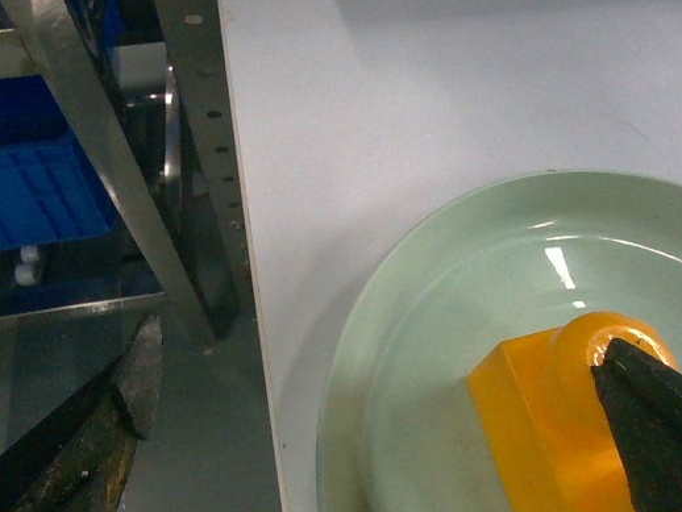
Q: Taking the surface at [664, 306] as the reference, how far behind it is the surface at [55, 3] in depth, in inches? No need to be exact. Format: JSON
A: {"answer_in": 5}
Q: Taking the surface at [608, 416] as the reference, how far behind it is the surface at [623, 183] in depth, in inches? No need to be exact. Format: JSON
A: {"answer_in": 3}
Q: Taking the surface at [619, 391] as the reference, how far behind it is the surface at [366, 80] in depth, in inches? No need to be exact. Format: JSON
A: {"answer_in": 5}
